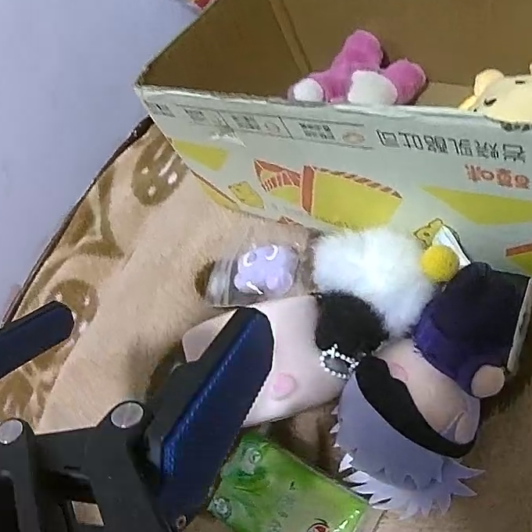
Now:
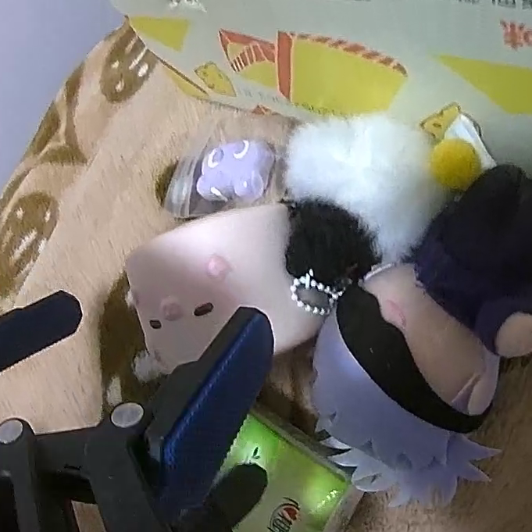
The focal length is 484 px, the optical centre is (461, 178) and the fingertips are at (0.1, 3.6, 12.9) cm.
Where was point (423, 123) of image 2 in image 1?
[416, 232]
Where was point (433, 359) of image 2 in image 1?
[428, 403]
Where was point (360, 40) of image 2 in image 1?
[366, 174]
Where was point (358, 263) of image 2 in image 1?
[371, 338]
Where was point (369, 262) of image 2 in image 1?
[379, 337]
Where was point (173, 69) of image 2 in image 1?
[207, 183]
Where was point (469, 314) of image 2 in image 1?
[452, 370]
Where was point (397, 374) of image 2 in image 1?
[402, 415]
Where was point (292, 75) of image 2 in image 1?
[313, 196]
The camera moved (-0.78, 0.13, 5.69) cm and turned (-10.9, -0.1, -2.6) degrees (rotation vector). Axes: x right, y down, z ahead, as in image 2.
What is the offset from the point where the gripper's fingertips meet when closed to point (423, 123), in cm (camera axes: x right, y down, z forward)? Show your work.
In image 1: (416, 232)
Lens distortion: too large to triangulate
Depth by eye ≈ 17.6 cm
Right of the camera = (x - centre x) * depth / focal length = (423 - 461) * 17.6 / 484 = -1.4 cm
Down from the camera = (y - centre y) * depth / focal length = (123 - 178) * 17.6 / 484 = -2.0 cm
From the fingertips = (right, down, depth) - fingertips = (-1.4, -2.0, 17.6) - (0.1, 3.6, 12.9) = (-1.5, -5.6, 4.7) cm
Between the fingers? no
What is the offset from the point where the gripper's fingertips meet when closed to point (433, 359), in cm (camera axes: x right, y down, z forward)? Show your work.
In image 1: (428, 403)
Lens distortion: too large to triangulate
Depth by eye ≈ 12.9 cm
Right of the camera ≈ -0.8 cm
Down from the camera ≈ 5.1 cm
From the fingertips = (right, down, depth) - fingertips = (-0.8, 5.1, 12.9) - (0.1, 3.6, 12.9) = (-0.9, 1.5, 0.0) cm
Between the fingers? maybe
